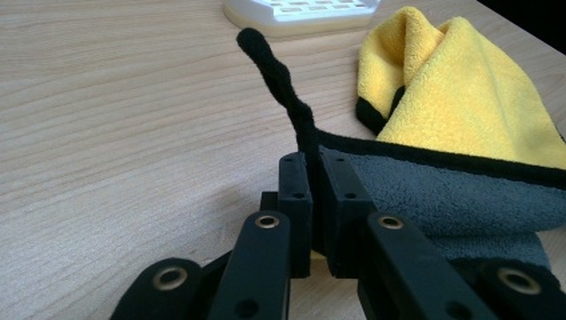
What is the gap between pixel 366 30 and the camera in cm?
29.3

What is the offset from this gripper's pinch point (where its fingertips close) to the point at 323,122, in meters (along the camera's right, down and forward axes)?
(0.017, -0.031, 0.078)

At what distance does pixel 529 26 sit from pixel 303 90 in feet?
1.685

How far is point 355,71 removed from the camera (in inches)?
9.45

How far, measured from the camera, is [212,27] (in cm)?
22.5

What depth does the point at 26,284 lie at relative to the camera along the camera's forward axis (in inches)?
3.88

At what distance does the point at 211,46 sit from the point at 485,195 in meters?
0.190

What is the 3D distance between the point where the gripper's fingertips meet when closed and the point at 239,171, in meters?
0.050

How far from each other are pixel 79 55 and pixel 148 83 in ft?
0.145

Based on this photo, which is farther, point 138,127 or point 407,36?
point 407,36

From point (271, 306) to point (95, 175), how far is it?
11.6 centimetres

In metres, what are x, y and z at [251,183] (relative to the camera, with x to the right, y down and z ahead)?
(-0.015, 0.012, 0.147)

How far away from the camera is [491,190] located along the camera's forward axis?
110 millimetres

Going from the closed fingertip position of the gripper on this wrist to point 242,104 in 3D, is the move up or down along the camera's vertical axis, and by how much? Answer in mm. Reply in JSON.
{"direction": "up", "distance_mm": 41}

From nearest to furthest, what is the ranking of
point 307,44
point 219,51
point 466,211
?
point 466,211, point 219,51, point 307,44

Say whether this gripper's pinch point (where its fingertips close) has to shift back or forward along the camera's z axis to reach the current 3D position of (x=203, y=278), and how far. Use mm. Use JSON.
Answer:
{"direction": "back", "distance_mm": 54}

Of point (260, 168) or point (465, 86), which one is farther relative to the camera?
point (465, 86)

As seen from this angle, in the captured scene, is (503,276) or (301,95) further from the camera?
(301,95)

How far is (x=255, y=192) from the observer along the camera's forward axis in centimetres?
14.5

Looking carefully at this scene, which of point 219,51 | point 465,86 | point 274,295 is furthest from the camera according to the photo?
point 219,51

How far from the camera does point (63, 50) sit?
169 mm

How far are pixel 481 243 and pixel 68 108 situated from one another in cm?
20.1

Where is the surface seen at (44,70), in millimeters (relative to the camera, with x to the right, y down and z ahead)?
(-129, -49, 156)

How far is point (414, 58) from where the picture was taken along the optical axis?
0.199 m

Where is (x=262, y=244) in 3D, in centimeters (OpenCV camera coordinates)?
(-0.4, 1.8, 6.2)

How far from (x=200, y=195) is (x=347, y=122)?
0.366ft

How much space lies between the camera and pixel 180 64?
18.8 cm
